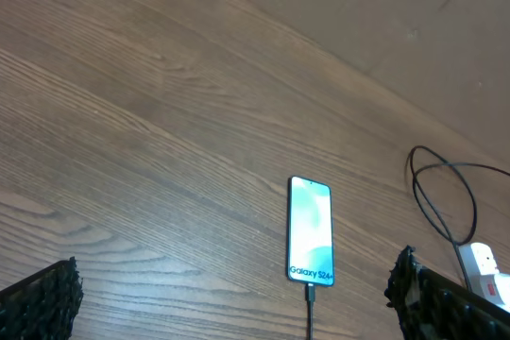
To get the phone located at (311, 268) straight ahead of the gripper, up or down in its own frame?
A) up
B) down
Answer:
B)
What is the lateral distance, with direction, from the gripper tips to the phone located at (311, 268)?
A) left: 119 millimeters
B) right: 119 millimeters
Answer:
B)
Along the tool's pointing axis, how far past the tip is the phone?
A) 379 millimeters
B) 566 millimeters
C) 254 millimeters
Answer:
C)
